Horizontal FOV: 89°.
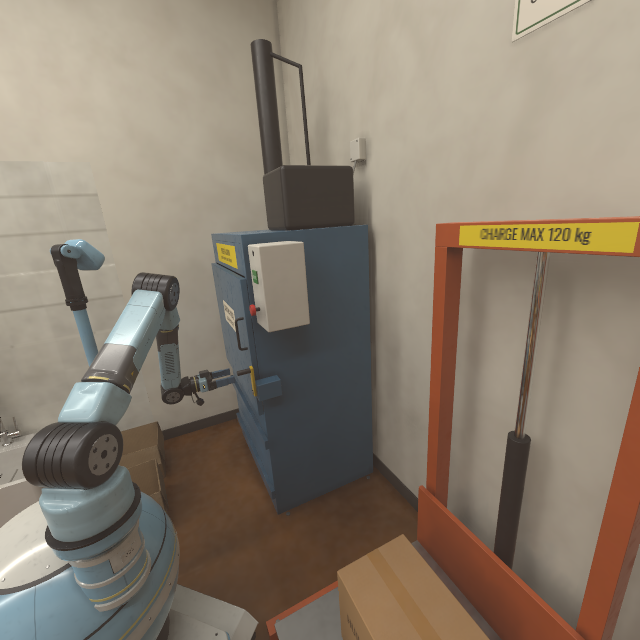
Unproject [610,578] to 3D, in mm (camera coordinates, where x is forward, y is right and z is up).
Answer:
(746, 666, -593)

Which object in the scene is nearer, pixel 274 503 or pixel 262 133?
pixel 262 133

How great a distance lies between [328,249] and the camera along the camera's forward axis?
1465 millimetres

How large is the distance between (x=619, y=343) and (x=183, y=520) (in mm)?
1973

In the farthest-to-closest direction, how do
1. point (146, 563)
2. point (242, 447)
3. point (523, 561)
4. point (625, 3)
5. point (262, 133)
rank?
1. point (242, 447)
2. point (262, 133)
3. point (523, 561)
4. point (146, 563)
5. point (625, 3)

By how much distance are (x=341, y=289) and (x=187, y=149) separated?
1374mm

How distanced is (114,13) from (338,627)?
9.762ft

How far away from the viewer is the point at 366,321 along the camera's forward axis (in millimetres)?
1653

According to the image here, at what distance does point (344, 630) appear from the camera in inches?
41.27

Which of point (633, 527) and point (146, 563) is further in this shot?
point (146, 563)

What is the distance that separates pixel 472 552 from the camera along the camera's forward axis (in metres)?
1.103

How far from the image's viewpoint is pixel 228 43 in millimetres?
1972

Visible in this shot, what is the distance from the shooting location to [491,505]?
1221 millimetres

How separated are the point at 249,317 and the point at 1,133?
1.626 metres

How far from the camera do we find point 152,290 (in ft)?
3.214

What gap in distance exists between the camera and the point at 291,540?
1.557 metres

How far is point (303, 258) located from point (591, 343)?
91.4cm

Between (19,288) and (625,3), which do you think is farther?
(19,288)

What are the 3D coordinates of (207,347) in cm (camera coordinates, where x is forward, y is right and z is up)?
(235.0, -81.3, -19.9)

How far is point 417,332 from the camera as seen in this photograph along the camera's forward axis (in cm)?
141.5

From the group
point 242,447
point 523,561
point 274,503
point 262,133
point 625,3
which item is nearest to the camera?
point 625,3

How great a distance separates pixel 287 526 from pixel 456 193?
167.8 centimetres

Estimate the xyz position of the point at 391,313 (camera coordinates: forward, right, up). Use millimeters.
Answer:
(1558, 343, 31)
